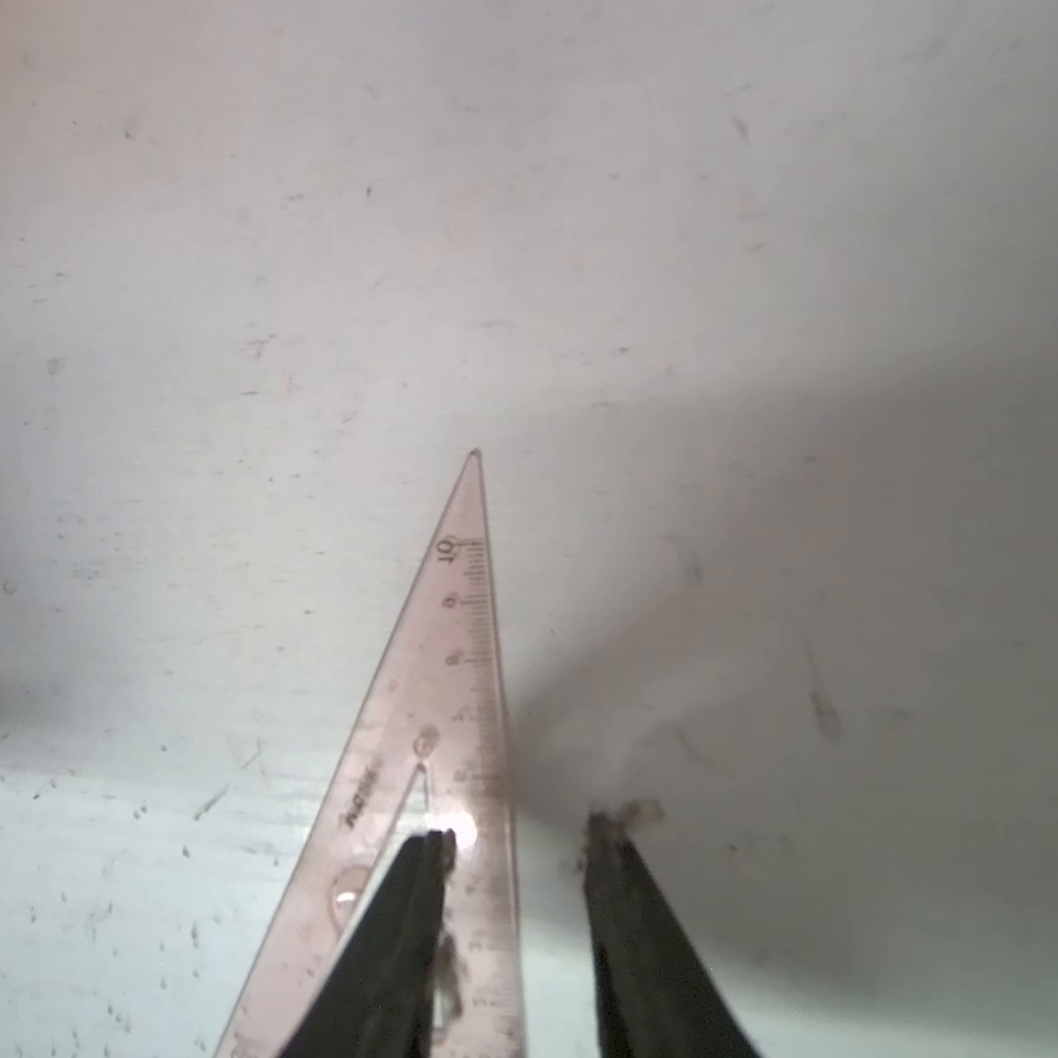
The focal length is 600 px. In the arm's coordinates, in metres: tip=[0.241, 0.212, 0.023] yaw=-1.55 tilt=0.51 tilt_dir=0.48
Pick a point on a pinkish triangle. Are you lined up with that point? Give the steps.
Pinkish triangle: pixel (447, 699)
Where the gripper would land: (531, 813)
Gap right in the image ~ -0.017 m
Gap up in the image ~ 0.019 m
Image right, in the arm's axes = (cos(yaw), sin(yaw)) = (cos(-1.55), sin(-1.55)) = (0.021, -1.000)
Image up, in the arm's axes = (-sin(yaw), cos(yaw)) = (1.000, 0.021)
Move = gap right * image right + gap up * image up = -0.017 * (0.021, -1.000) + 0.019 * (1.000, 0.021) = (0.019, 0.017) m
New position = tip + move = (0.241, 0.212) + (0.019, 0.017) = (0.260, 0.229) m
Distance to move = sqrt(0.019**2 + 0.017**2) = 0.025 m
Lined up (within 0.02 m)? 0.025 >= 0.02, so no
